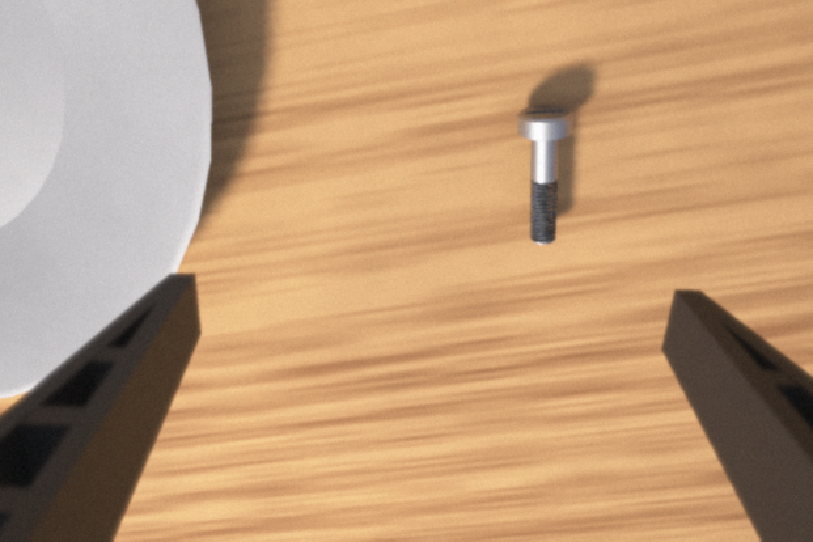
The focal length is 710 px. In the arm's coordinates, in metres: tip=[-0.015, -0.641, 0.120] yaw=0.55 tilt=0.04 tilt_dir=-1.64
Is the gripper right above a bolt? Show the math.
Bolt: at (543, 164)
Going straight down, the gripper lands at: (426, 102)
Error right in the picture ≈ 0.034 m
Error up in the picture ≈ -0.014 m
Picture right, in the arm's axes = (cos(yaw), sin(yaw)) = (cos(0.55), sin(0.55)) = (0.853, 0.523)
Picture up, in the arm's axes = (-sin(yaw), cos(yaw)) = (-0.523, 0.853)
Move = error right × picture right + error up × picture up = 0.034 × (0.853, 0.523) + (-0.014) × (-0.523, 0.853) = (0.036, 0.006) m
Target = tip + move = (-0.015, -0.641) + (0.036, 0.006) = (0.021, -0.635) m
Length of the move = √(0.036² + 0.006²) = 0.036 m
Lined up (within 0.02 m)? 0.036 ≥ 0.02, so no
